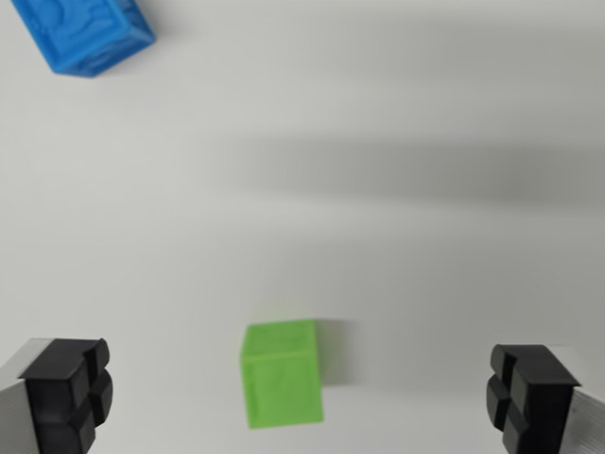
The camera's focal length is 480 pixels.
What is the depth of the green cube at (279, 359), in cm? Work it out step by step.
True size: about 7.2 cm
Edge pixels: (276, 322), (285, 425)
Size in the image = sqrt((285 - 276)^2 + (425 - 322)^2) = 103 px
Distance from the camera = focal length * true size / size in the image = 480 * 7.2 / 103 = 33.6 cm
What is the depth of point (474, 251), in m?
0.36
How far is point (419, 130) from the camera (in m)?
0.34
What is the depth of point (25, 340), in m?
0.37
